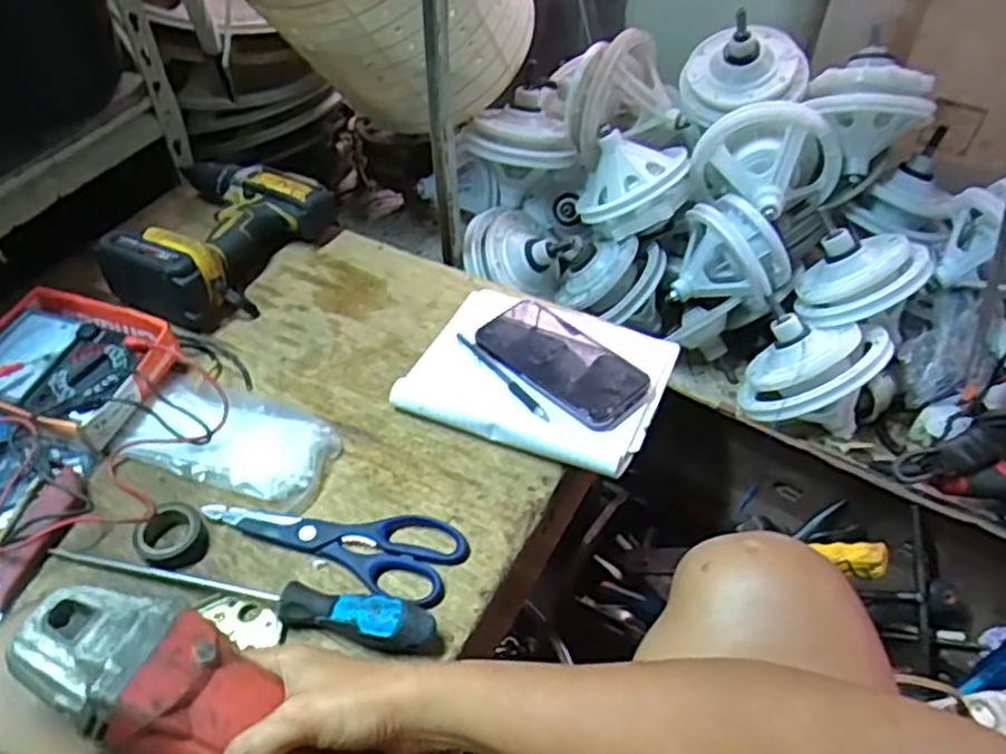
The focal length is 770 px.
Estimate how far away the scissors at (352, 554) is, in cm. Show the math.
Opposite edges: (201, 507), (443, 582)
Actual span across the view ≈ 20.1 cm
Apparent span = √((443 − 201)² + (582 − 507)²) = 253 px
Distance from the camera = focal length × actual span ÷ apparent span = 770 × 20.1 ÷ 253 = 61.2 cm
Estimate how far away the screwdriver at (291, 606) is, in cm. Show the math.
Opposite edges: (50, 554), (438, 631)
Actual span across the view ≈ 28.9 cm
Apparent span = √((438 − 50)² + (631 − 554)²) = 396 px
Distance from the camera = focal length × actual span ÷ apparent span = 770 × 28.9 ÷ 396 = 56.2 cm
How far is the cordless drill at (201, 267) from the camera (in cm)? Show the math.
Opposite edges: (139, 310), (303, 176)
Actual span across the view ≈ 22.7 cm
Apparent span = √((303 − 139)² + (310 − 176)²) = 212 px
Distance from the camera = focal length × actual span ÷ apparent span = 770 × 22.7 ÷ 212 = 82.4 cm
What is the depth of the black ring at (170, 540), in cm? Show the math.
Opposite edges: (132, 537), (209, 537)
Actual span across the view ≈ 6.0 cm
Apparent span = 209 − 132 = 77 px
Distance from the camera = focal length × actual span ÷ apparent span = 770 × 6.0 ÷ 77 = 60.0 cm
